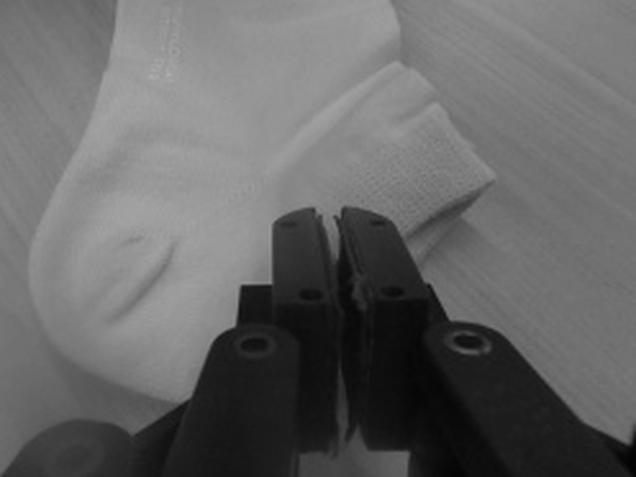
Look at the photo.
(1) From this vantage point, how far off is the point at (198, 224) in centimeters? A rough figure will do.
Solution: Approximately 11 centimeters.
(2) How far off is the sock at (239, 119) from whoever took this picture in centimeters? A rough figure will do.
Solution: Approximately 13 centimeters.
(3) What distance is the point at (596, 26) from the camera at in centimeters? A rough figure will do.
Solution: Approximately 16 centimeters.
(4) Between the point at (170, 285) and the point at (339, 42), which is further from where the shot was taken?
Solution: The point at (339, 42).
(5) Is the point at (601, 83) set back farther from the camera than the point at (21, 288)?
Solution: Yes.
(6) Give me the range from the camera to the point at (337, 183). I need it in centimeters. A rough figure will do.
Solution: Approximately 11 centimeters.
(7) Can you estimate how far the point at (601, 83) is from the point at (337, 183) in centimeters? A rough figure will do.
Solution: Approximately 9 centimeters.
